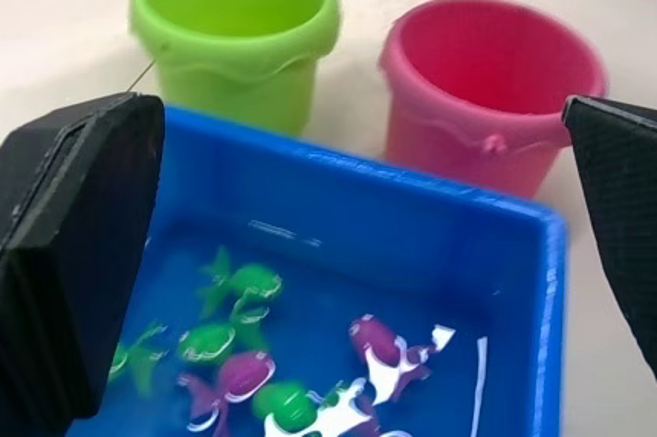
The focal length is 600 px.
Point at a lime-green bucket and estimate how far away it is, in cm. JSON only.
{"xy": [213, 51], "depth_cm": 31.4}
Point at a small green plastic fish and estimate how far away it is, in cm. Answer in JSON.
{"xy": [252, 283], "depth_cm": 28.8}
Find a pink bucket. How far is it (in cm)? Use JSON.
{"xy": [453, 104], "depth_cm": 28.8}
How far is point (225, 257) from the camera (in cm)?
30.5
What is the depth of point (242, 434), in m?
0.242
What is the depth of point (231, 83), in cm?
32.3
